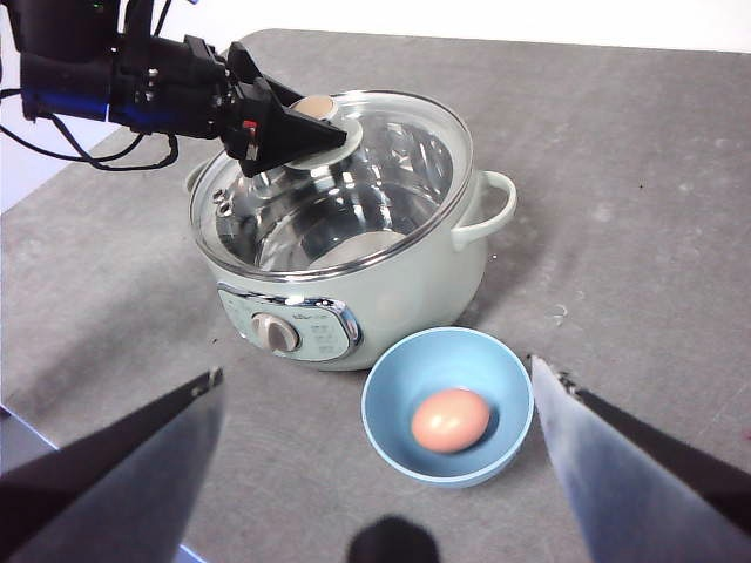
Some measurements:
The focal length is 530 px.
### Please report the up or down distance, in the wrist camera image, between the gripper's pointing line and the blue bowl at (x=387, y=411). Use a full sentence.
The gripper's vertical error to the blue bowl at (x=387, y=411), expressed in its own frame, is 16.4 cm down.

### What's the lateral misalignment of the steamer at (x=387, y=283) relative to the jaws? Use a full sentence.
The off-center distance of the steamer at (x=387, y=283) from the gripper centerline is 0.3 cm to the right.

### Would moving the gripper 50 cm in its pointing direction leave it still before the blue bowl at (x=387, y=411)?
No.

### How far is it, along the gripper's heading, from the fingertips to the steamer at (x=387, y=283)? Use a full sentence.
The fingertips would draw even with the steamer at (x=387, y=283) after a forward move of 23.1 cm.

